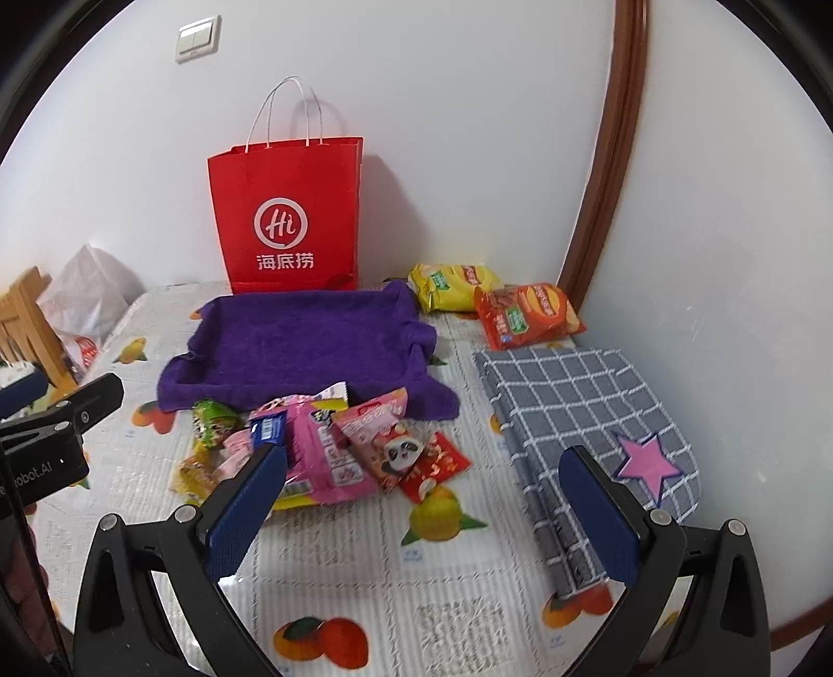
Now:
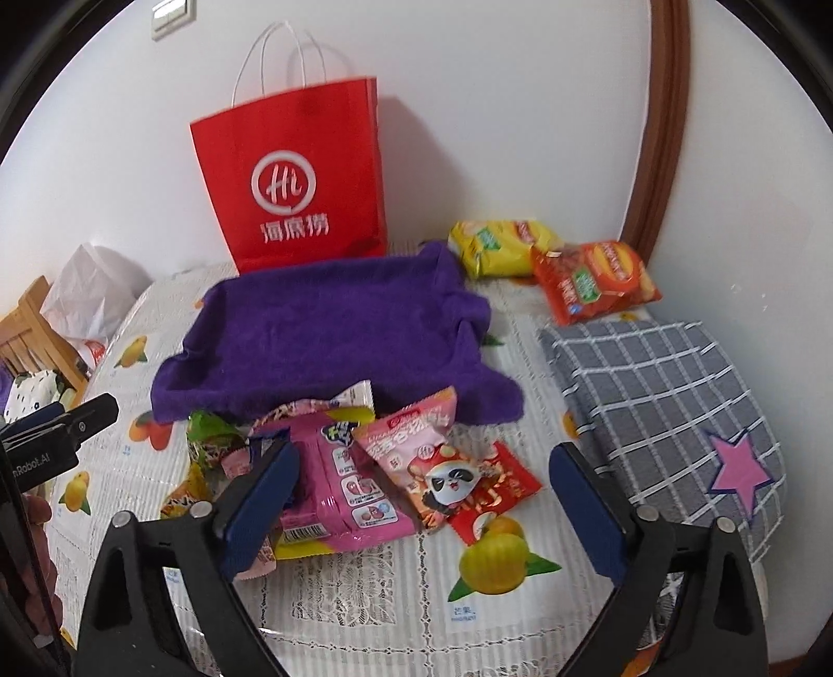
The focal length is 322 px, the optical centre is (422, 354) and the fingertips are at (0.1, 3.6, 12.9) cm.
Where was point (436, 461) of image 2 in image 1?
[392, 436]
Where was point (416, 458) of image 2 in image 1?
[378, 433]
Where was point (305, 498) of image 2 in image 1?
[296, 462]
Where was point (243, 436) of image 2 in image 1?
[244, 421]
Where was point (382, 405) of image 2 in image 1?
[354, 399]
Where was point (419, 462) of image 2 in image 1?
[380, 437]
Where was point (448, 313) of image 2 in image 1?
[404, 338]
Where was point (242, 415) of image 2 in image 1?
[240, 406]
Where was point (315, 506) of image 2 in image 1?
[304, 467]
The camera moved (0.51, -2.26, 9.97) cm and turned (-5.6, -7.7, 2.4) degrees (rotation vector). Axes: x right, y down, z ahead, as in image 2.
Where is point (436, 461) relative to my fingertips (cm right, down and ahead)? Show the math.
Same point in image 1: (392, 436)
Lens distortion: small
Corrected for the turn = (392, 436) rotated by (5.6, 7.7, -2.4) degrees = (438, 403)
Parallax in y = 403 - 461 = -58 px
Pixels from centre = 403 - 354 = 49 px
Depth = (focal length * move down - pixels from centre * move ahead) / parallax = (322 * (-2.26) - 49 * 9.97) / (-58) = (-727.72 - 488.53) / (-58) = -1216.25 / (-58) = 21.0 cm
Right of the camera: about 0.9 cm
Down from the camera: about 7.3 cm
Offset = (right, down, depth) - fingertips = (0.9, 7.3, 21.0) - (0.1, 3.6, 12.9) = (0.8, 3.7, 8.1) cm
Is that point where the fingertips would close? no
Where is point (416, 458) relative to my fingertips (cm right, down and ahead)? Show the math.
Same point in image 1: (378, 433)
Lens distortion: small
Corrected for the turn = (378, 433) rotated by (5.6, 7.7, -2.4) degrees = (425, 401)
Parallax in y = 401 - 458 = -57 px
Pixels from centre = 401 - 354 = 47 px
Depth = (focal length * move down - pixels from centre * move ahead) / parallax = (322 * (-2.26) - 47 * 9.97) / (-57) = (-727.72 - 468.59) / (-57) = -1196.31 / (-57) = 21.0 cm
Right of the camera: about -0.4 cm
Down from the camera: about 7.0 cm
Offset = (right, down, depth) - fingertips = (-0.4, 7.0, 21.0) - (0.1, 3.6, 12.9) = (-0.5, 3.4, 8.1) cm
Is that point where the fingertips would close? no
